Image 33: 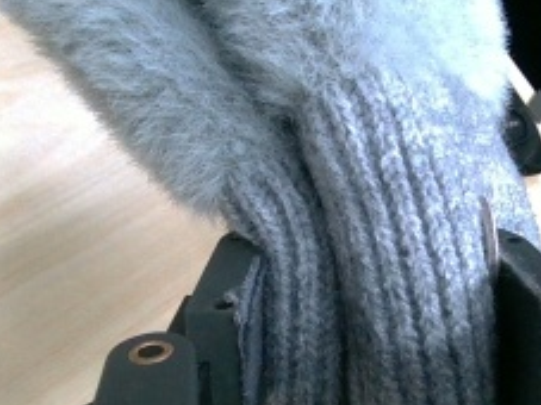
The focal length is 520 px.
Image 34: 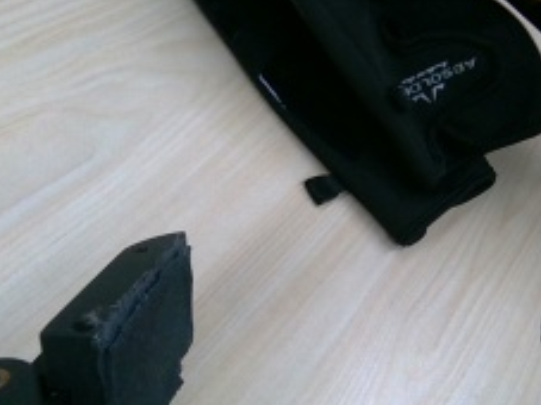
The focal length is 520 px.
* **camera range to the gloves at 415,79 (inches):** 9.5
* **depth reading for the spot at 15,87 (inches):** 8.8
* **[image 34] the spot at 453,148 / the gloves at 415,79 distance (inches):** 1.5
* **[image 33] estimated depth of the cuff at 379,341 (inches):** 3.0
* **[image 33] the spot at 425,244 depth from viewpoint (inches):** 3.1
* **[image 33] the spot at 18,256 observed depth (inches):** 8.0
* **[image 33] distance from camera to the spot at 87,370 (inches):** 7.8
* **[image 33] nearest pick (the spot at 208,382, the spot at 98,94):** spot at 208,382
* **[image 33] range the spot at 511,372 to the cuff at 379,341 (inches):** 0.8
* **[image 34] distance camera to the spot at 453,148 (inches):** 9.8
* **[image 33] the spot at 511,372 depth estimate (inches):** 3.0
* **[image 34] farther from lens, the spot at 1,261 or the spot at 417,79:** spot at 417,79
